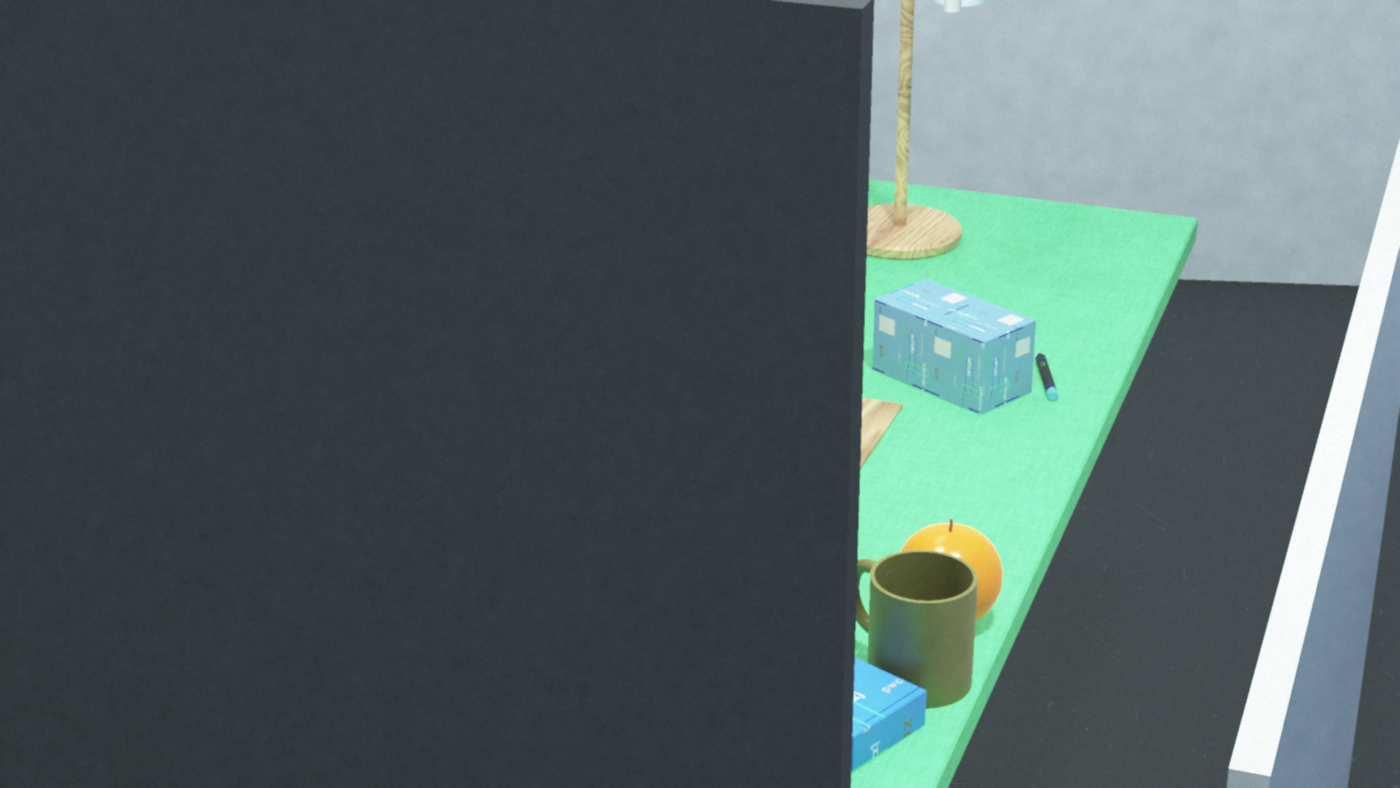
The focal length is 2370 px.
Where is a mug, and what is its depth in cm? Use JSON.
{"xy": [924, 626], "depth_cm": 157.5}
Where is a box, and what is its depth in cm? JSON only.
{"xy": [953, 346], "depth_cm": 201.2}
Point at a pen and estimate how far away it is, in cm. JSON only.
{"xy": [1046, 377], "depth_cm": 206.0}
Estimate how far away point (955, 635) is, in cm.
158.4
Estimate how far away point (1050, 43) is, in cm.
401.7
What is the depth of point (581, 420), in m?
1.185
